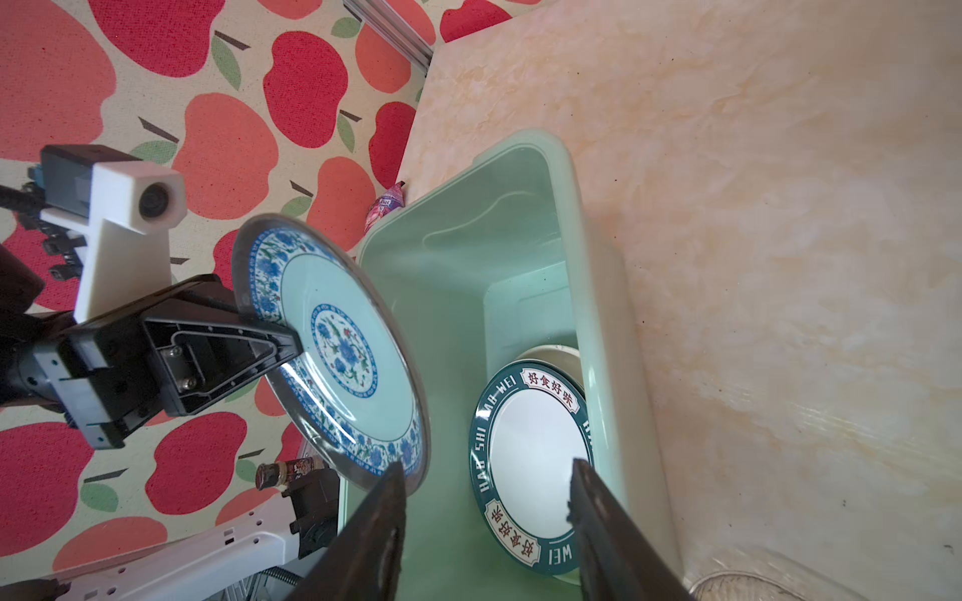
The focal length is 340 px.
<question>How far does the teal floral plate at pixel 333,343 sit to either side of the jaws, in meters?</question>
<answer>Left by 0.085 m</answer>
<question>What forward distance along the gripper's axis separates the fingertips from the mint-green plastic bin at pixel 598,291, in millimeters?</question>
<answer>114 mm</answer>
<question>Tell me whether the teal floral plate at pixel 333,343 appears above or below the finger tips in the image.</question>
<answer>Above</answer>
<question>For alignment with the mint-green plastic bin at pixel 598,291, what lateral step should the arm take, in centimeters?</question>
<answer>Right by 6.6 cm</answer>
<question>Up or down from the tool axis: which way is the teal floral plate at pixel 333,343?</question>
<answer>Down</answer>
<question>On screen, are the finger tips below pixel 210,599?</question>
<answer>No</answer>
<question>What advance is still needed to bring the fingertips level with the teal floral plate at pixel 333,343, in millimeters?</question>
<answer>93 mm</answer>
